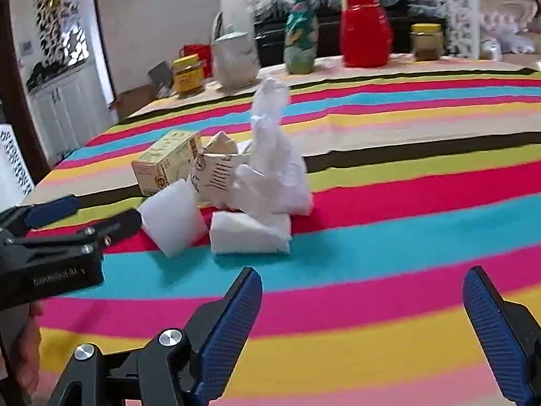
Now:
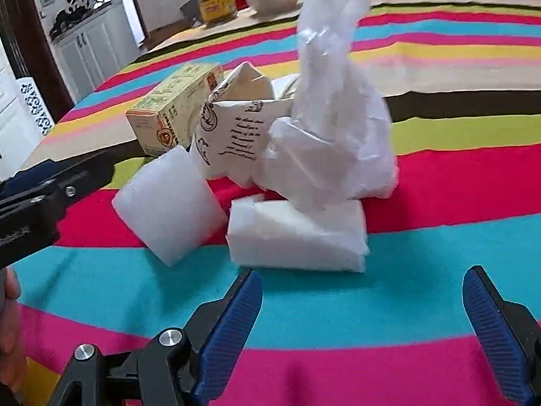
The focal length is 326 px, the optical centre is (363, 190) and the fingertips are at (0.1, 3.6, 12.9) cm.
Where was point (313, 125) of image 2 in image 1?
[260, 168]
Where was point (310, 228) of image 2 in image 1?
[259, 226]
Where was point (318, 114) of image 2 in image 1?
[262, 162]
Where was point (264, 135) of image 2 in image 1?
[232, 175]
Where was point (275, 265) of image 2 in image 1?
[238, 251]
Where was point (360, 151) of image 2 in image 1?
[285, 181]
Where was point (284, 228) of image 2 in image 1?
[244, 226]
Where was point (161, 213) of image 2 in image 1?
[167, 223]
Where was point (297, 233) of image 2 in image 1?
[251, 228]
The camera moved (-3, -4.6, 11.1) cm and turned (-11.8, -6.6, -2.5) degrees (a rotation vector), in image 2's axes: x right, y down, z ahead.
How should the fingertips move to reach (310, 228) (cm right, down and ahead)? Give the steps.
In image 1: (259, 226)
Lens distortion: small
Without the rotation = (259, 226) rotated by (11.8, 6.6, 2.5) degrees = (299, 155)
Shift in y = 155 − 228 = -73 px
Pixels from centre = 155 − 190 = -35 px
Depth = (focal length × move down − pixels from centre × move ahead) ÷ shift = (326 × (-4.6) − (-35) × 11.1) ÷ (-73) = (-1499.6 − (-388.5)) ÷ (-73) = -1111.1 ÷ (-73) = 15.2 cm
Right of the camera = (x − centre x) × depth ÷ focal length = (310 − 363) × 15.2 ÷ 326 = -2.5 cm
Down from the camera = (y − centre y) × depth ÷ focal length = (228 − 190) × 15.2 ÷ 326 = 1.8 cm
Offset = (right, down, depth) − fingertips = (-2.5, 1.8, 15.2) − (0.1, 3.6, 12.9) = (-2.6, -1.8, 2.3) cm
Would the fingertips close on that exact spot? no
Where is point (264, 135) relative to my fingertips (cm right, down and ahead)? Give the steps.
In image 1: (232, 175)
Lens distortion: small
Without the rotation = (232, 175) rotated by (11.8, 6.6, 2.5) degrees = (273, 103)
Shift in y = 103 − 135 = -32 px
Pixels from centre = 103 − 190 = -87 px
Depth = (focal length × move down − pixels from centre × move ahead) ÷ shift = (326 × (-4.6) − (-87) × 11.1) ÷ (-32) = (-1499.6 − (-965.7)) ÷ (-32) = -533.9 ÷ (-32) = 16.7 cm
Right of the camera ≈ -5.3 cm
Down from the camera ≈ -2.9 cm
Offset = (right, down, depth) − fingertips = (-5.3, -2.9, 16.7) − (0.1, 3.6, 12.9) = (-5.4, -6.5, 3.8) cm
Would the fingertips close on that exact spot? no
